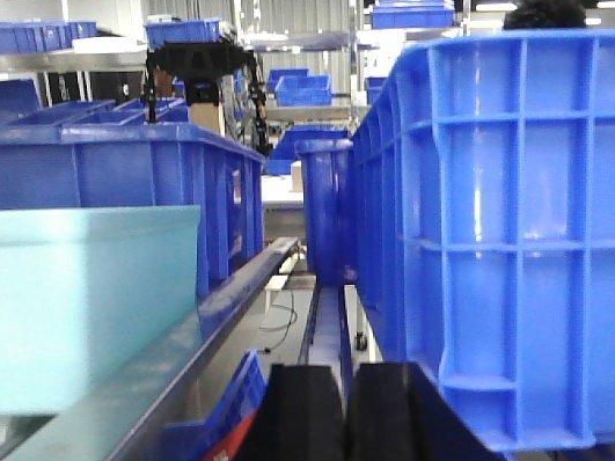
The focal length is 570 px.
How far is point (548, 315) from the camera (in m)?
0.253
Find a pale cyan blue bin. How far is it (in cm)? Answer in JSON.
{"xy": [78, 287], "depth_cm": 28.4}
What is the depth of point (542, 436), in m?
0.255
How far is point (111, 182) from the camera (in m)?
0.526
